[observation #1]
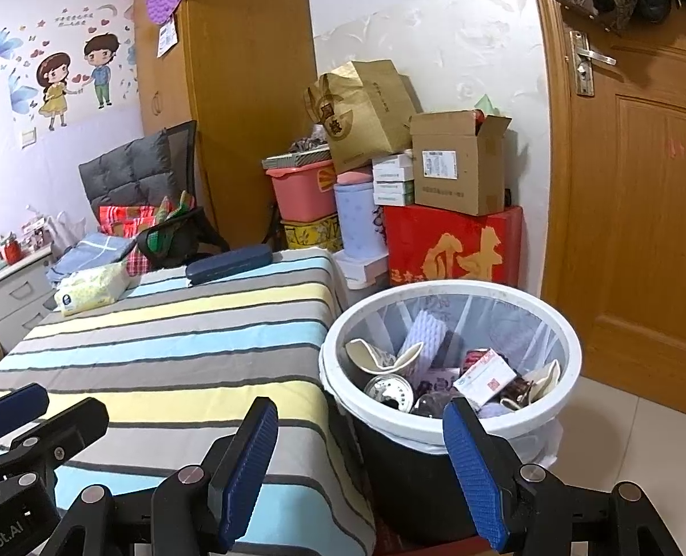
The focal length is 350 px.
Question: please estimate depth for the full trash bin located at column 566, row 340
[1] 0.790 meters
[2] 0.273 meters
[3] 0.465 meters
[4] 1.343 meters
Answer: 2

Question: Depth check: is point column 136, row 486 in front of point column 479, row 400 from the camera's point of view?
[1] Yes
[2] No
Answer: 1

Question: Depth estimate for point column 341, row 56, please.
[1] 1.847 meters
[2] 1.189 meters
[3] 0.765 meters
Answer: 2

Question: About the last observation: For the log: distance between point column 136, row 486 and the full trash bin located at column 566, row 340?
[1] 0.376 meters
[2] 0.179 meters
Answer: 1

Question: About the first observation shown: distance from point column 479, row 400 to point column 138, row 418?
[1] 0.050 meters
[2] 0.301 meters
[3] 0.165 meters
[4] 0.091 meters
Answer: 2

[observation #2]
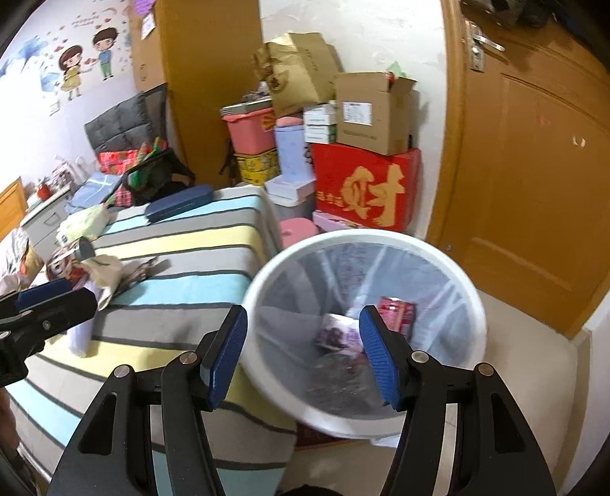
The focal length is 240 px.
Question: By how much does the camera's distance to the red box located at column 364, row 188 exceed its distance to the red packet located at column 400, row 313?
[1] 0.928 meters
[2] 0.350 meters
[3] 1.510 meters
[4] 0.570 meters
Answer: 4

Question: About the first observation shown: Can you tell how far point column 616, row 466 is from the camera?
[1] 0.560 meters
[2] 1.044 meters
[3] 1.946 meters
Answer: 1

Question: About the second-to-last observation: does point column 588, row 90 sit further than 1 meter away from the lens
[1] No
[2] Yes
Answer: 1

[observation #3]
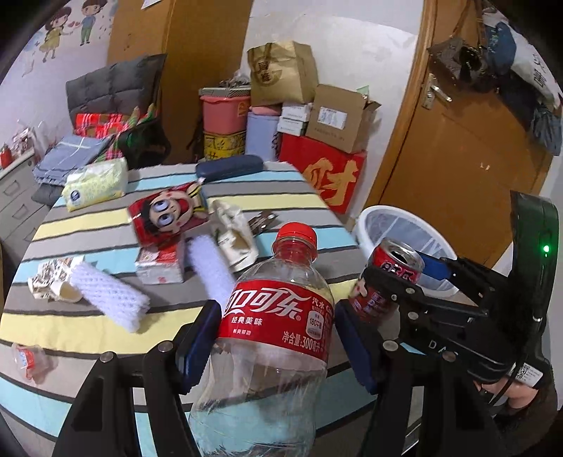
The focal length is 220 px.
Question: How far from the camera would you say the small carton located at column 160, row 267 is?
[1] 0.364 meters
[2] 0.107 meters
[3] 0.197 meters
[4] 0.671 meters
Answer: 3

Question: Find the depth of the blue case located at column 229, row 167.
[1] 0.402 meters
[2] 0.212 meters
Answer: 1

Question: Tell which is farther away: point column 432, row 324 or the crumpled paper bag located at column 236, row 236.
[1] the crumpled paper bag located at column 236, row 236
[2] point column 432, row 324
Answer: 1

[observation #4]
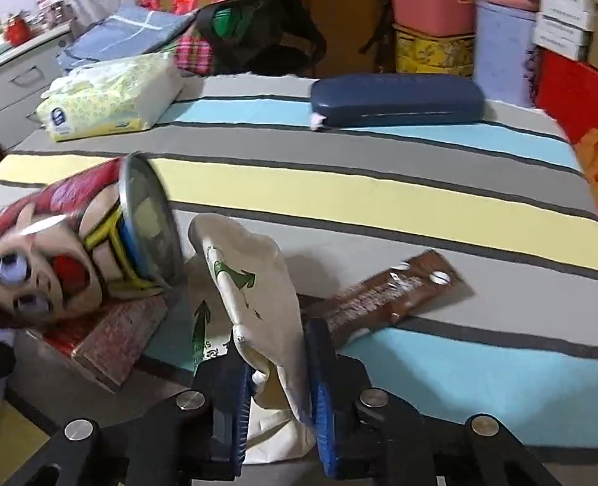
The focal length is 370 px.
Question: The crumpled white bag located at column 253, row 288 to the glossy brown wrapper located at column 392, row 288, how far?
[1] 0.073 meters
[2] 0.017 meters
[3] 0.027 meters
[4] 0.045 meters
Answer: 1

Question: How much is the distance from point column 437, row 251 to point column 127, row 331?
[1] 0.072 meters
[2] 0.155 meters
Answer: 2

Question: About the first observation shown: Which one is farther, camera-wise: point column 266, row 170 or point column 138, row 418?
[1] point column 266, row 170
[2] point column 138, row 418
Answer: 1

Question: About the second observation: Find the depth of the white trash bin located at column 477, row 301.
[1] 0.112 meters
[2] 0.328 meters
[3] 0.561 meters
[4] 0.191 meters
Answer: 4

